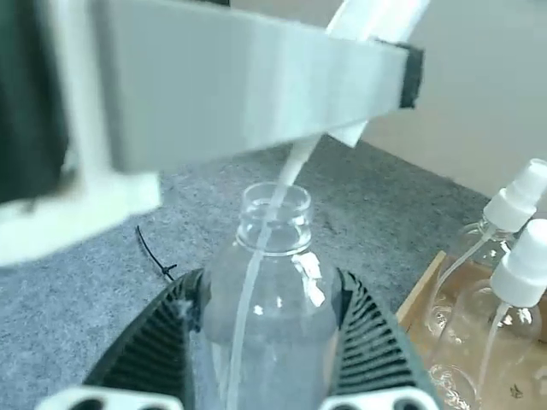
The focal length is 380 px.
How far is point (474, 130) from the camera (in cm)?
44.4
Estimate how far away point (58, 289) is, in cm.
31.0
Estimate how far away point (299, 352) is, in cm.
10.9
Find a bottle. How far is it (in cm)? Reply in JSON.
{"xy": [284, 365], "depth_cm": 11.0}
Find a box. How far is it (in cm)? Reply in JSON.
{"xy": [525, 389], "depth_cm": 25.9}
